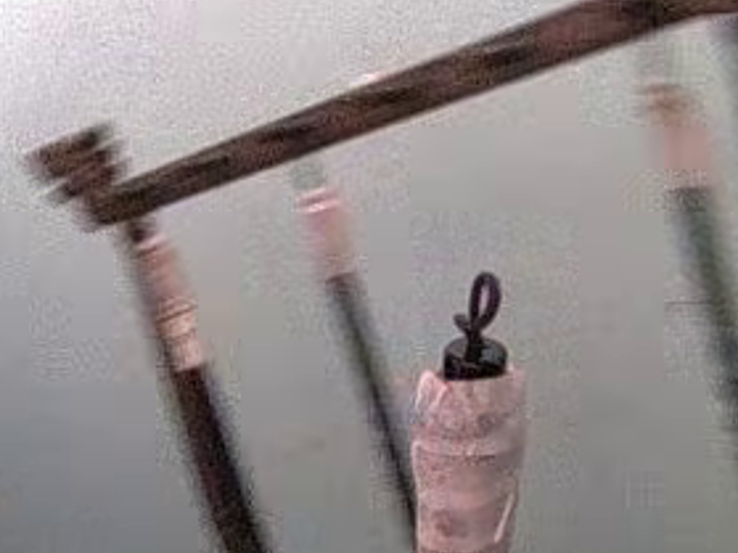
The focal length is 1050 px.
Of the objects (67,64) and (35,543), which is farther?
(35,543)

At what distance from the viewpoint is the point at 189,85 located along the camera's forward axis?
606 mm

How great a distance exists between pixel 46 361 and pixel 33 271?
70 mm

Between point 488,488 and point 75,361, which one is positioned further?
point 75,361

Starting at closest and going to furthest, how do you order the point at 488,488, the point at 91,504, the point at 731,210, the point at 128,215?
the point at 488,488, the point at 128,215, the point at 731,210, the point at 91,504

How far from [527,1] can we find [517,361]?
0.174m

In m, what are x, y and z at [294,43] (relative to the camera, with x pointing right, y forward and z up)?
(-0.038, 0.551, 0.120)

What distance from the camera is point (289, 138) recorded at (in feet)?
1.092

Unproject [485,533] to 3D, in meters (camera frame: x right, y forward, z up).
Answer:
(0.014, 0.127, -0.032)

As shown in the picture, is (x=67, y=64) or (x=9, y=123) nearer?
(x=67, y=64)

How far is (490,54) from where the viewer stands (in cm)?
28.3

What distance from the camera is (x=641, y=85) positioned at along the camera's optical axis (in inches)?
17.46

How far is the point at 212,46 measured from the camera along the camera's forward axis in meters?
0.587

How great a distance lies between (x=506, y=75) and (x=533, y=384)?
26.2 cm

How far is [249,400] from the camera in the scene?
653mm

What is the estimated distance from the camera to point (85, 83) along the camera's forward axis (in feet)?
2.166

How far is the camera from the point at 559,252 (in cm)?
49.0

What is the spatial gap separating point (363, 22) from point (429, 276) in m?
0.131

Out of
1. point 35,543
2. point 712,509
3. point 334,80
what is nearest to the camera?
point 712,509

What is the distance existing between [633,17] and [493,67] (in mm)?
42

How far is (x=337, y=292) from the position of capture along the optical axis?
33.1cm

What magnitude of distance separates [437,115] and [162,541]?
0.412m

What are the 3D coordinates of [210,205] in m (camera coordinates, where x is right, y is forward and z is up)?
(-0.093, 0.624, 0.042)
